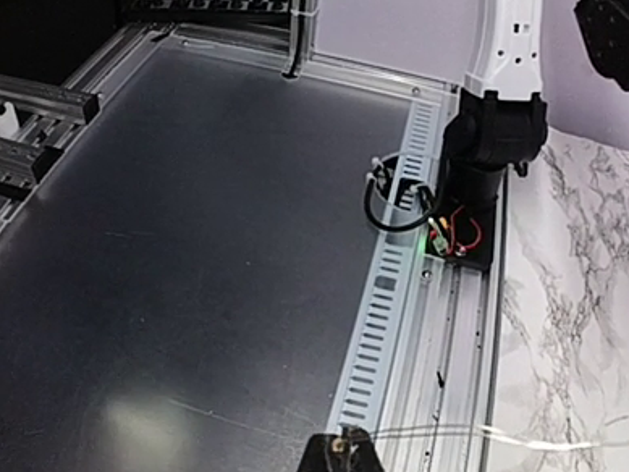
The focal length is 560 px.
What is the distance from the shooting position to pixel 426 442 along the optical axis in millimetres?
424

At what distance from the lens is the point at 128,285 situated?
49.9 cm

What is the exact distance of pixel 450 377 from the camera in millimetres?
462

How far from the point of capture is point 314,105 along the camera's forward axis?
2.265 ft

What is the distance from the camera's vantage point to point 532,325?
1.642ft

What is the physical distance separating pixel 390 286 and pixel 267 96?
0.32m

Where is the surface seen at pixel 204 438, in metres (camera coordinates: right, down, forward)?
(-0.086, 0.160, 0.413)

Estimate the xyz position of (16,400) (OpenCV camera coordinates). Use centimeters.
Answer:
(-24.8, 14.3, 41.2)

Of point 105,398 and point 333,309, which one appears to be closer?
point 105,398

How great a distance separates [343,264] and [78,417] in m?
0.28

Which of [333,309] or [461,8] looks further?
[461,8]

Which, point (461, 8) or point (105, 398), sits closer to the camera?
point (105, 398)

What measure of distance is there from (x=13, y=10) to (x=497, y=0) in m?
2.65

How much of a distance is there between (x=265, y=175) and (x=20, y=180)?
28.1cm

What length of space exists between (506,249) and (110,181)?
0.43m

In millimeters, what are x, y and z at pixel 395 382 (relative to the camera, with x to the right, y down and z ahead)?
(67, 124, 458)

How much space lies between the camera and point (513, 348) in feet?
1.59

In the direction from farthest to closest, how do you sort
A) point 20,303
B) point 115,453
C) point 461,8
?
point 461,8 > point 20,303 > point 115,453

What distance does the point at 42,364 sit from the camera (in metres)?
0.44

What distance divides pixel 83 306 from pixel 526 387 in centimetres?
40.2

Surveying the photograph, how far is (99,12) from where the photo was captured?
91.78 inches

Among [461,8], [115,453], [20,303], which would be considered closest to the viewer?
[115,453]

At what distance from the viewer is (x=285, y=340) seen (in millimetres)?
477
